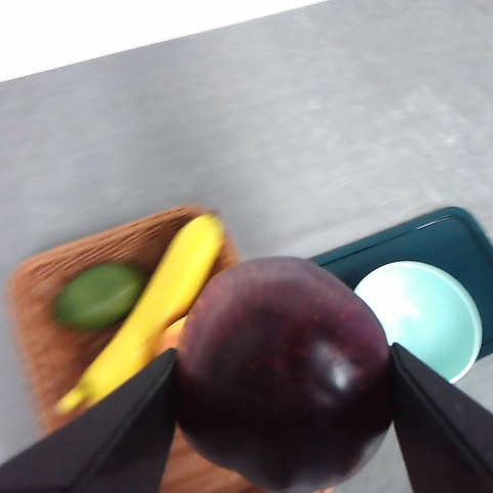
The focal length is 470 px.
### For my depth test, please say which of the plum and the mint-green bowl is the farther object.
the mint-green bowl

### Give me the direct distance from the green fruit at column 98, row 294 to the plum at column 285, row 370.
36 cm

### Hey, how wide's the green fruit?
6 cm

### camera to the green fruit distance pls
41 cm

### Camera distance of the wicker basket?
41 cm

